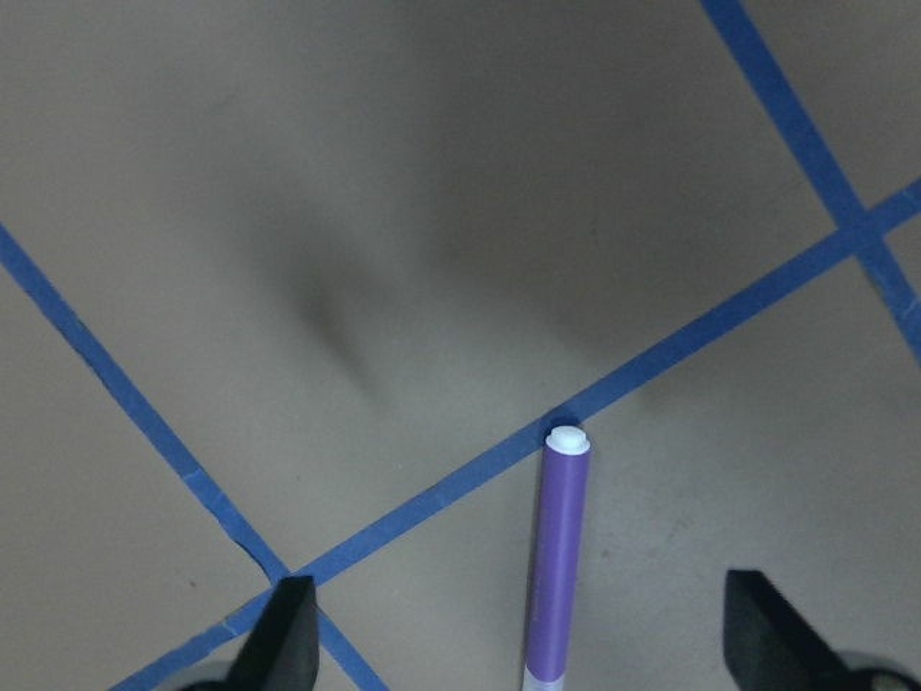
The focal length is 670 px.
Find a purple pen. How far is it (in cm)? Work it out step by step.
Position in the image: (567, 449)
Opposite edges: (535, 557), (577, 561)
Size in pixels = √((577 - 535)² + (561 - 557)²) = 42 px
True size ≈ 1.5 cm
Distance = focal length · true size / size in pixels = 670 · 1.5 / 42 = 23.9 cm
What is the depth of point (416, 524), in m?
0.25
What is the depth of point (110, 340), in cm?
23.8
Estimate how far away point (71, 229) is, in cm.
22.8
